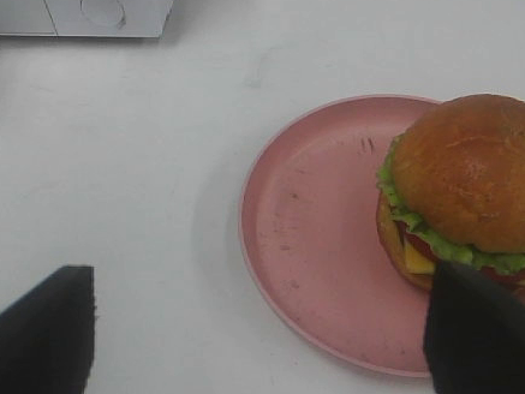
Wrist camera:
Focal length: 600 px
<question>How far away is the burger at pixel column 482, row 192 from the hand's fingertips? Round it. Use a full sentence.</question>
<answer>The distance separating the burger at pixel column 482, row 192 from the fingertips is 9 in.</answer>
